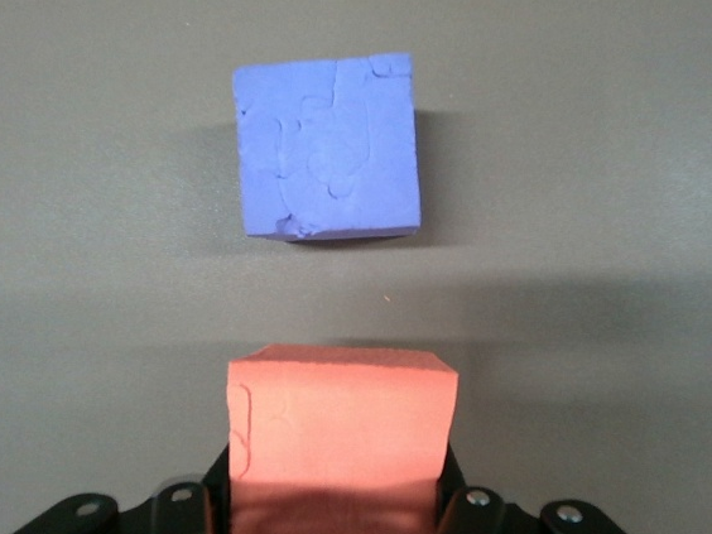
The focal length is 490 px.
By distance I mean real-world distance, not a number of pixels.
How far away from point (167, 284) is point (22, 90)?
0.116 metres

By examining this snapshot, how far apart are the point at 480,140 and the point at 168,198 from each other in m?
0.148

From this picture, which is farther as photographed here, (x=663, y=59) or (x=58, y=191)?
(x=58, y=191)

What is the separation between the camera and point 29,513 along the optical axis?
245 millimetres

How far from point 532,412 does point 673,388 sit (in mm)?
65

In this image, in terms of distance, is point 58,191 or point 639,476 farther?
point 58,191

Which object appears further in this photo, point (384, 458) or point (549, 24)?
point (549, 24)

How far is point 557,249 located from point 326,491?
149mm

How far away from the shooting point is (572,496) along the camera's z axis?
0.221m

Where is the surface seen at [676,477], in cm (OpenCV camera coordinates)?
(14.9, 9.8, 21.6)

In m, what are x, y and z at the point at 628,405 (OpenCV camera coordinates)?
(0.126, 0.064, 0.218)

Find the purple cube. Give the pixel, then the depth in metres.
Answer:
[327,145], 0.170 metres

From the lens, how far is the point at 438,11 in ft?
0.732

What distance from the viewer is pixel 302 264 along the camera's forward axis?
9.06 inches

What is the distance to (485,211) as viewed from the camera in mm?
222

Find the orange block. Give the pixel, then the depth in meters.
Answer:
(340, 451), 0.136 meters

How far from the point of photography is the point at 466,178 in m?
0.223

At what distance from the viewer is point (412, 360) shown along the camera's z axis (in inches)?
5.97

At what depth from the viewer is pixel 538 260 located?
0.221 metres
